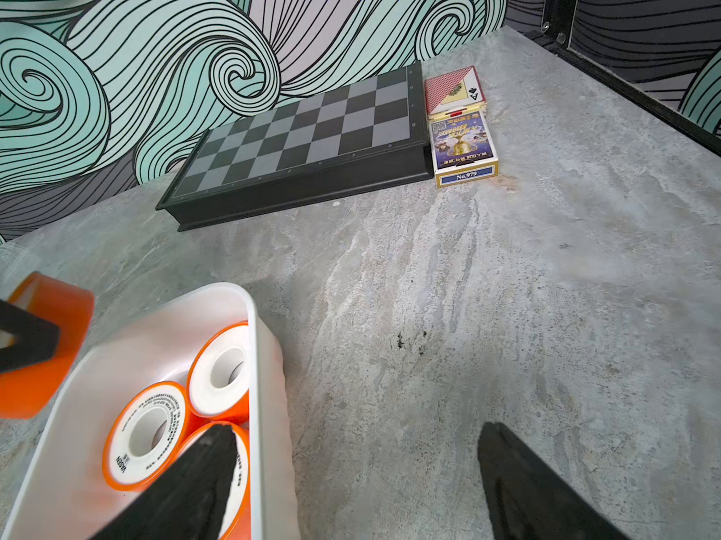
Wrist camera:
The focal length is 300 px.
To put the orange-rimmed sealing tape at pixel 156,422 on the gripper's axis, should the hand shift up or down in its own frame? down
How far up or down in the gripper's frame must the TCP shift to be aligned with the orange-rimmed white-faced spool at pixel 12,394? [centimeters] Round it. down by 4 cm
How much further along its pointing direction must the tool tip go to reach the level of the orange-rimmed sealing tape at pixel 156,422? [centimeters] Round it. 9 cm
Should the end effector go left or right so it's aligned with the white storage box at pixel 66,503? left
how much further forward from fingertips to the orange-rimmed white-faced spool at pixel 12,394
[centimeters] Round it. 5 cm
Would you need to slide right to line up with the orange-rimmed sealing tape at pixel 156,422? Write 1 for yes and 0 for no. 0
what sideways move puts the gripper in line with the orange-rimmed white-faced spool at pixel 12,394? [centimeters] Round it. left by 17 cm
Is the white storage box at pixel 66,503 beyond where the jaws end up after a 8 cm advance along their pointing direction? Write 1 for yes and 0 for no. 0
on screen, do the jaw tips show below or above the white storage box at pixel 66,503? above
